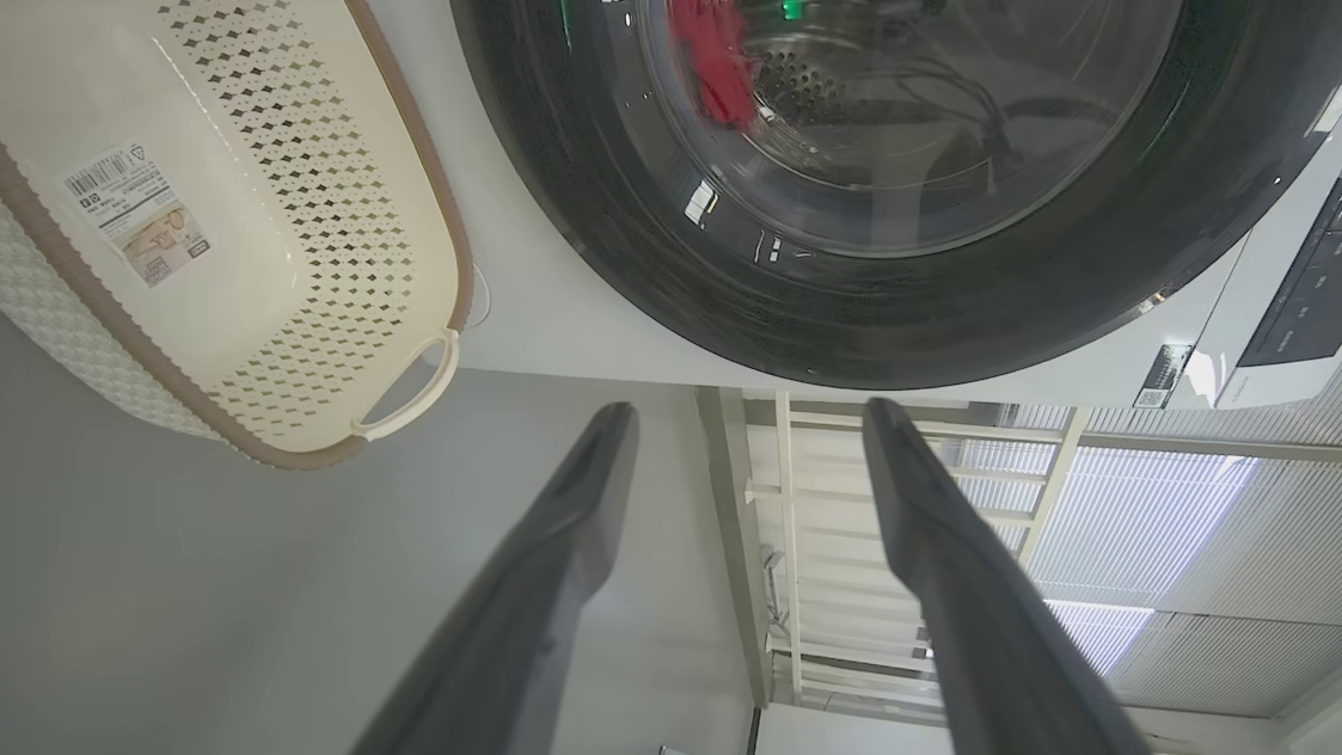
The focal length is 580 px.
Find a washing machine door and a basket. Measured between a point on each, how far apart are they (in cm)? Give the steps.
Washing machine door: pixel (557, 203), depth ≈ 38.8 cm
Basket: pixel (342, 61), depth ≈ 37.5 cm
Difference across the image ≈ 17.2 cm
Depth difference = 38.8 - 37.5 = 1.3 cm
Total distance = √(difference across the image² + depth difference²) = √(17.2² + 1.3²) = 17.2 cm
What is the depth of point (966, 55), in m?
0.37
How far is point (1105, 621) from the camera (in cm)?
237.3
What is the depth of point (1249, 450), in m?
1.74
